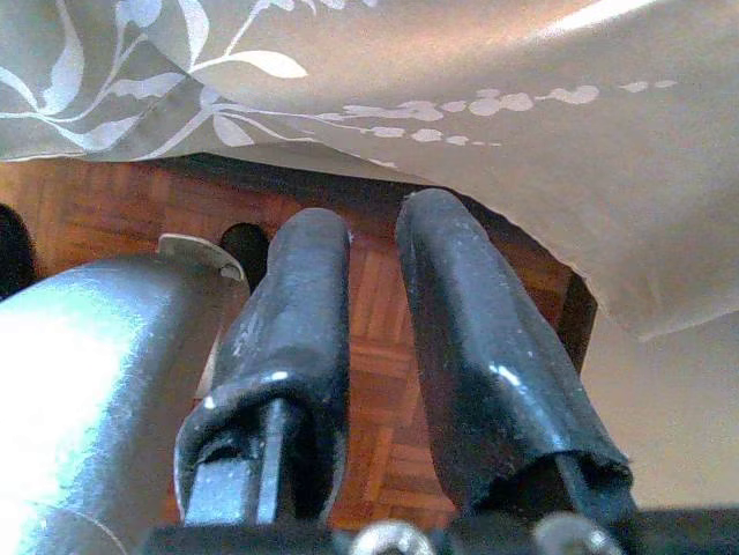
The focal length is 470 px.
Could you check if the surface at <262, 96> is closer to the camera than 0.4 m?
yes
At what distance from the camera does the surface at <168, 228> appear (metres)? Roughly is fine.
about 0.66 m
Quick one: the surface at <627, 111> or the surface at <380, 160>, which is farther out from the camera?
the surface at <380, 160>
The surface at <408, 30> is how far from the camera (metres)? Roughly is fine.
about 0.15 m
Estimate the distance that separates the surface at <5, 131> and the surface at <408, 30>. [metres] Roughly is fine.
about 0.18 m
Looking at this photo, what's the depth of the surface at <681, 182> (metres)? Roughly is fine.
about 0.23 m
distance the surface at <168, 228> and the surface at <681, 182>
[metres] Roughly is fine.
about 0.62 m
